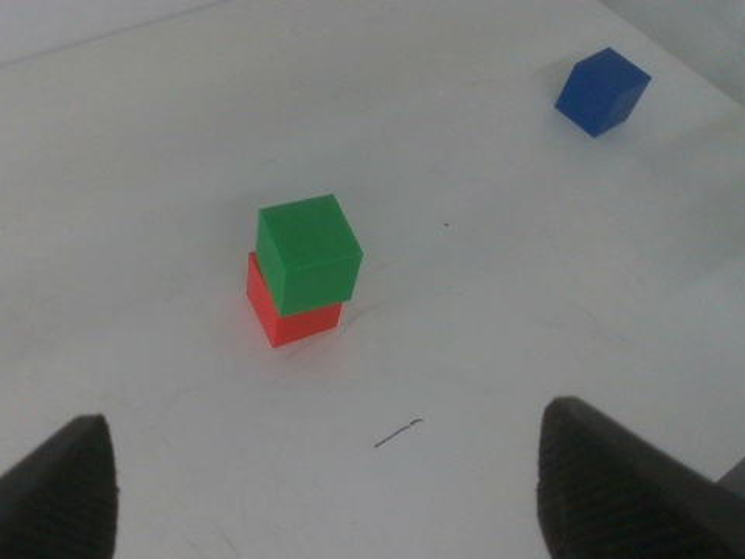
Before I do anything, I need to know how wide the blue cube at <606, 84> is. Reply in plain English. The width across the blue cube at <606, 84> works out to 0.067 meters.
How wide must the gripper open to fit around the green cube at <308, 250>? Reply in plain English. The green cube at <308, 250> is approximately 0.065 meters in width.
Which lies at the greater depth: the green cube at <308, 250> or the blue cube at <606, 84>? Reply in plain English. Out of the green cube at <308, 250> and the blue cube at <606, 84>, the one further from the camera is the blue cube.
